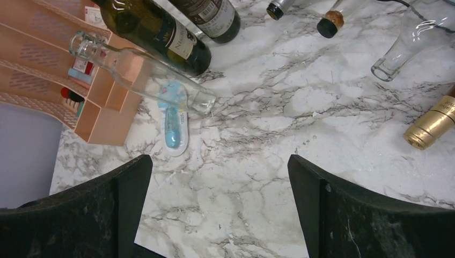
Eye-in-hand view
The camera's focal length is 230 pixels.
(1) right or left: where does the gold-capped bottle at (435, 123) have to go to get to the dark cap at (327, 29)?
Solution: left
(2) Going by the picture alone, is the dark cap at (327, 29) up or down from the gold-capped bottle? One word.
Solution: up
